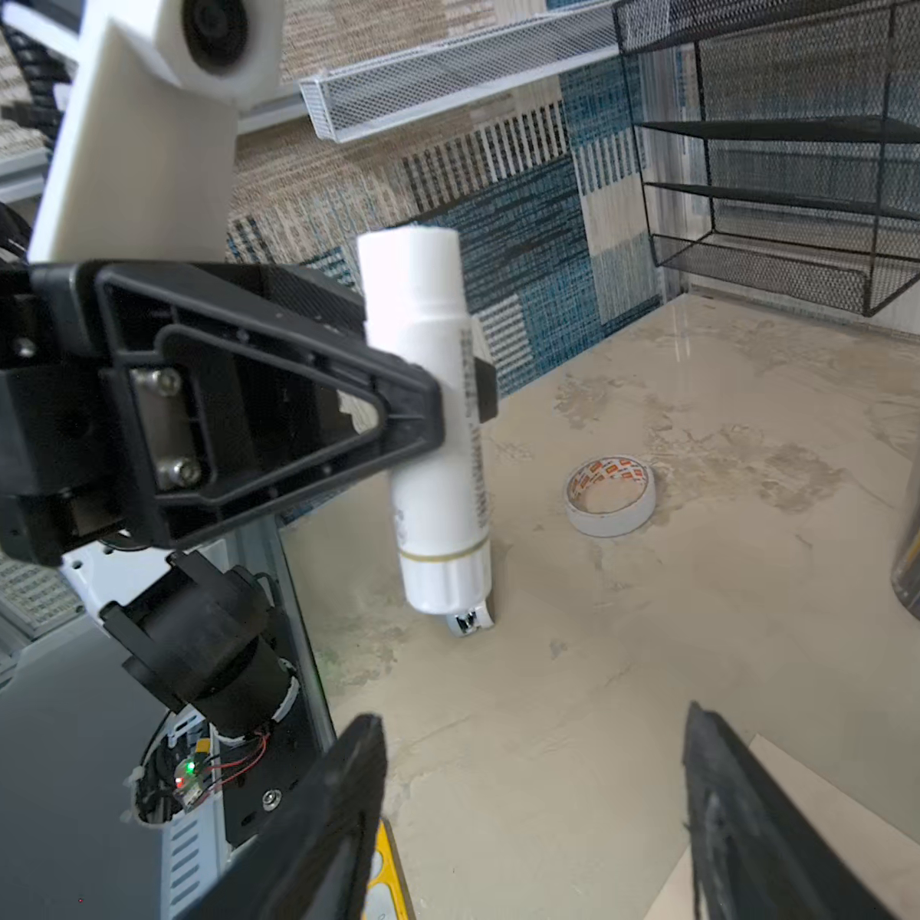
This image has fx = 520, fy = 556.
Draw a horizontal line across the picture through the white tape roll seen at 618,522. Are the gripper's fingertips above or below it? below
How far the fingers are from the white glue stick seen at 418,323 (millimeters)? 86 mm
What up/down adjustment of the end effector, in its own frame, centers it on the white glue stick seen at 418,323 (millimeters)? 59 mm up
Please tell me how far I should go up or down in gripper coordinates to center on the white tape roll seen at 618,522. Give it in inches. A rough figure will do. 7 in down
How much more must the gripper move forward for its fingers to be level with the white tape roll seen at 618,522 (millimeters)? 344 mm
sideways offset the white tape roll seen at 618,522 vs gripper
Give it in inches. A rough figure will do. 3 in right
